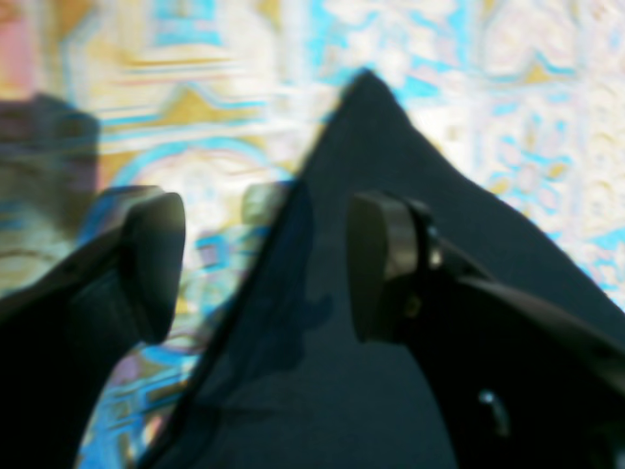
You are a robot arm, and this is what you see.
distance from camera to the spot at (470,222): 17.9 centimeters
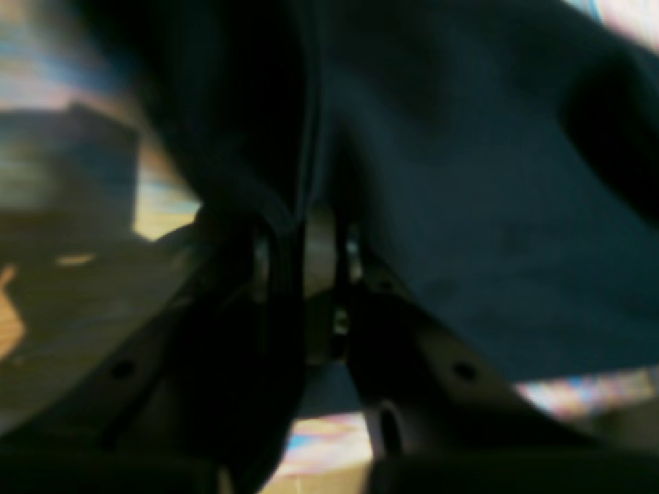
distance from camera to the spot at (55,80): 9.3 centimeters
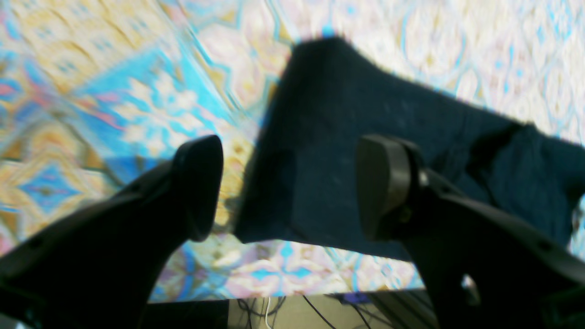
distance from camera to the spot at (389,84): 24.9 centimeters
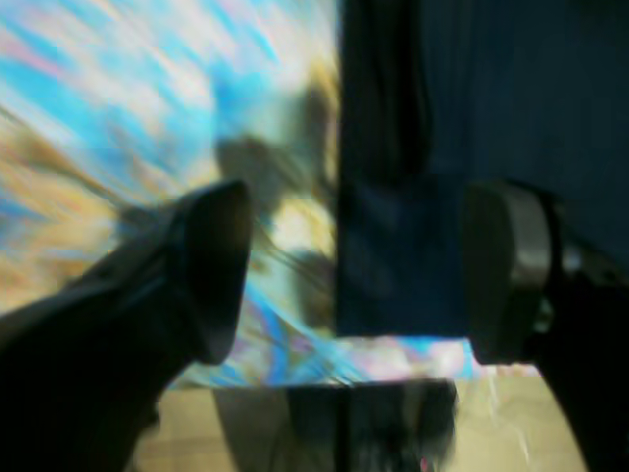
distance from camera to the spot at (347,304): 18.4 centimeters
